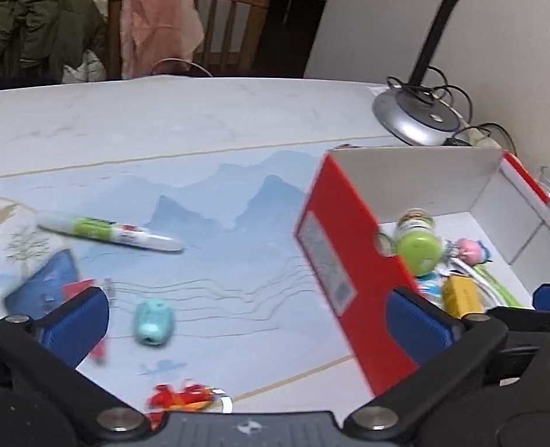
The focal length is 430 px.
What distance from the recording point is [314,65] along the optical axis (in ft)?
4.25

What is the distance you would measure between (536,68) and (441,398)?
856 mm

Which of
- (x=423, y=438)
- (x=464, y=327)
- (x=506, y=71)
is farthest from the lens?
(x=506, y=71)

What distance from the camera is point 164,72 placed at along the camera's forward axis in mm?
1133

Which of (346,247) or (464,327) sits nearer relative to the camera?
(464,327)

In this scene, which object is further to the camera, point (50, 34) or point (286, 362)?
point (50, 34)

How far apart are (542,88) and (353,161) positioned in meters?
0.56

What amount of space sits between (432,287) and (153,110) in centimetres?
41.4

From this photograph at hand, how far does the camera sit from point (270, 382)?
339mm

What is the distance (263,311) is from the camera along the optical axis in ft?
1.27

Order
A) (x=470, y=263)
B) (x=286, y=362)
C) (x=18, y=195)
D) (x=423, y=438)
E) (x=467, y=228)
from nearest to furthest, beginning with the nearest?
(x=423, y=438) → (x=286, y=362) → (x=18, y=195) → (x=470, y=263) → (x=467, y=228)

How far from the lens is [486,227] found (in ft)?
1.79

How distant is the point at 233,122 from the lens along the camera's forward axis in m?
0.58

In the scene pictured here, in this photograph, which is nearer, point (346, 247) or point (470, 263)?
point (346, 247)

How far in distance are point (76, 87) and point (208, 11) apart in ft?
2.38

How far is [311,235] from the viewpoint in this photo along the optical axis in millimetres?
426

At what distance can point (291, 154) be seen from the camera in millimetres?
564

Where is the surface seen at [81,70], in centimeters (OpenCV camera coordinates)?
(-54.0, -42.2, 107.5)

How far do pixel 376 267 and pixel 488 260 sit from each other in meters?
0.22

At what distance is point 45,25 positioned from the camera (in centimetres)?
96.6

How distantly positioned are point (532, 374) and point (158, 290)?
340 mm

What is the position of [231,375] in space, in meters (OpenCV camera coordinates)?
(-0.033, 0.122, 0.334)

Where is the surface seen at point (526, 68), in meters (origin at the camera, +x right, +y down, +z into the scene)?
(0.502, -0.292, 0.716)
